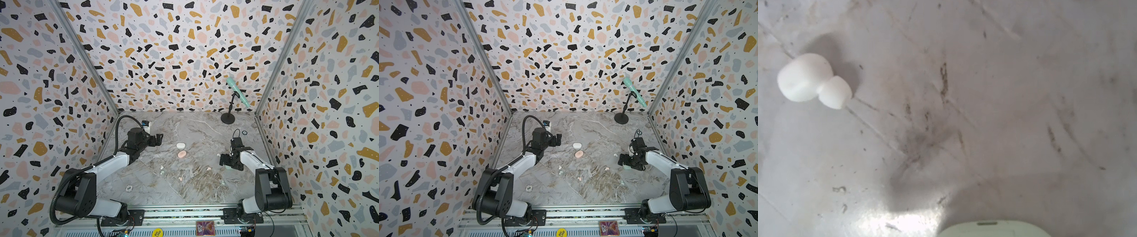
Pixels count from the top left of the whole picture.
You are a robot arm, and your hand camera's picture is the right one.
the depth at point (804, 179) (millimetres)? 119 millimetres
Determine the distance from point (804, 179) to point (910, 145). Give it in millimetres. 60 millimetres
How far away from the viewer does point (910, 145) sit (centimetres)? 10.4 centimetres
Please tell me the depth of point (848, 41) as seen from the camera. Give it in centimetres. 10.2 centimetres
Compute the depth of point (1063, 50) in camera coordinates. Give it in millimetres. 86 millimetres
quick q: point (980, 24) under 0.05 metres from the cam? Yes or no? no
